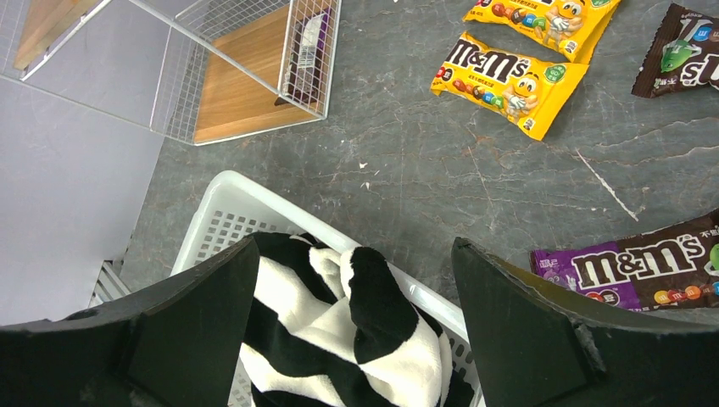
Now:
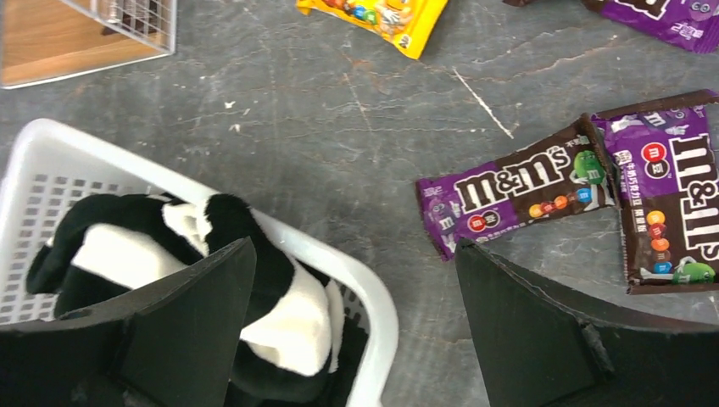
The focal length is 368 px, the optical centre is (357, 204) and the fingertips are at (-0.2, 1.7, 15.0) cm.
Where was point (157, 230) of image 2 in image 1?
[301, 267]
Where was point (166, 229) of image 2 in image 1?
[309, 267]
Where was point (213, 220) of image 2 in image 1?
[356, 267]
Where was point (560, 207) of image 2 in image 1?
[691, 297]
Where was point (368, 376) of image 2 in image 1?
out of view
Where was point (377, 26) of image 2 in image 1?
[503, 110]
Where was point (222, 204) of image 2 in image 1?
[365, 256]
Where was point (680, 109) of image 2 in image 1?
out of view
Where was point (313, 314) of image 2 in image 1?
[429, 360]
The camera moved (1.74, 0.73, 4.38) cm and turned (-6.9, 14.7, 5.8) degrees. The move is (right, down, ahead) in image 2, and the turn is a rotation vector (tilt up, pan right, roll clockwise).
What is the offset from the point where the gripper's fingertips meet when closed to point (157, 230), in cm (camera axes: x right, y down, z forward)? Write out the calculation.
Match in image 1: (301, 267)
Lens distortion: small
Corrected for the turn = (301, 267) rotated by (6.9, -14.7, -5.8) degrees = (205, 235)
Disparity in x = 205 − 157 = 48 px
Pixels from centre = 205 − 357 = -152 px
Depth = (focal length × move right − pixels from centre × move ahead) / disparity = (368 × 1.74 − (-152) × 4.38) / 48 = (640.32 − (-665.76)) / 48 = 1306.08 / 48 = 27.2 cm
Right of the camera ≈ -14.9 cm
Down from the camera ≈ 1.9 cm
Offset = (right, down, depth) − fingertips = (-14.9, 1.9, 27.2) − (-0.2, 1.7, 15.0) = (-14.7, 0.2, 12.2) cm
Between the fingers? no
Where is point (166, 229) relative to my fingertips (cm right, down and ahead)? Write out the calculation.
Match in image 1: (309, 267)
Lens distortion: small
Corrected for the turn = (309, 267) rotated by (6.9, -14.7, -5.8) degrees = (214, 234)
Disparity in x = 214 − 166 = 48 px
Pixels from centre = 214 − 357 = -143 px
Depth = (focal length × move right − pixels from centre × move ahead) / disparity = (368 × 1.74 − (-143) × 4.38) / 48 = (640.32 − (-626.34)) / 48 = 1266.66 / 48 = 26.4 cm
Right of the camera = (x − centre x) × depth / focal length = (166 − 357) × 26.4 / 368 = -13.7 cm
Down from the camera = (y − centre y) × depth / focal length = (229 − 204) × 26.4 / 368 = 1.8 cm
Offset = (right, down, depth) − fingertips = (-13.7, 1.8, 26.4) − (-0.2, 1.7, 15.0) = (-13.5, 0.1, 11.4) cm
Between the fingers? no
